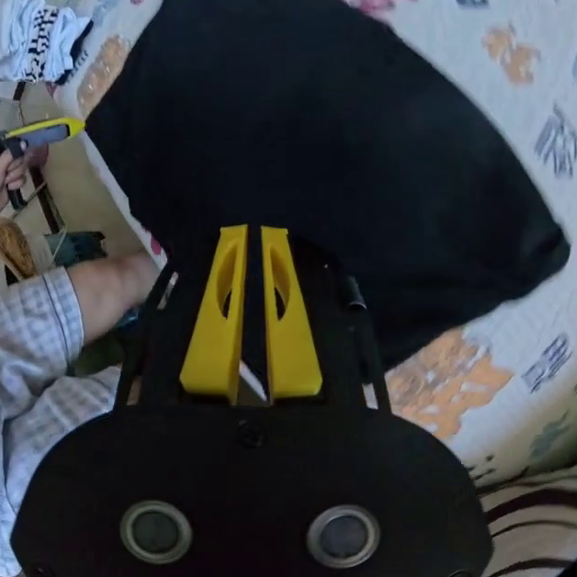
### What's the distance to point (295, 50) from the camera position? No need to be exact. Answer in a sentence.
Point (295, 50) appears at a camera distance of 19 cm.

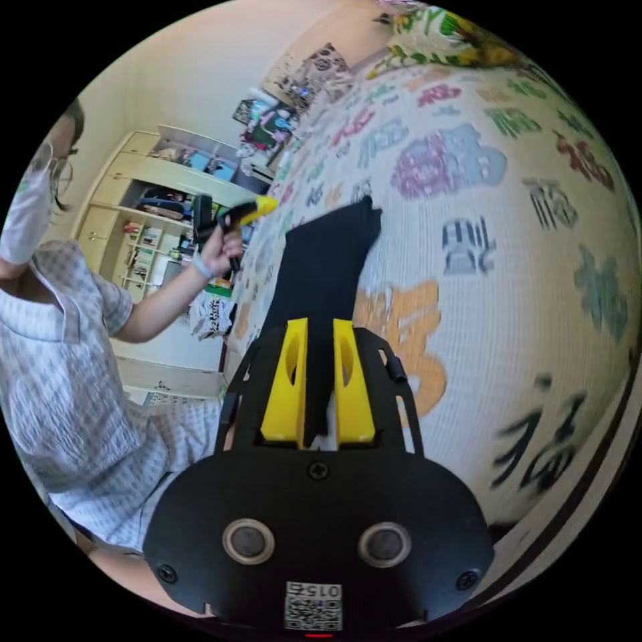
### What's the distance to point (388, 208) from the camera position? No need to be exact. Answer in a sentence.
Point (388, 208) appears at a camera distance of 25 cm.

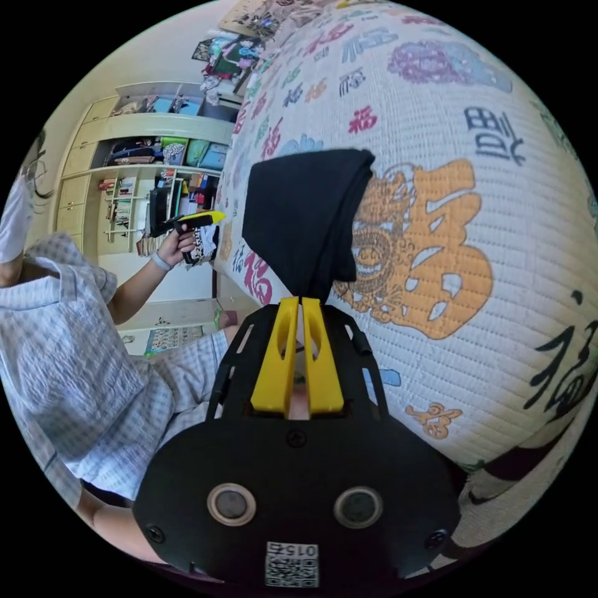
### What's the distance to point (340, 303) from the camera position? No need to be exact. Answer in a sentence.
Point (340, 303) appears at a camera distance of 21 cm.

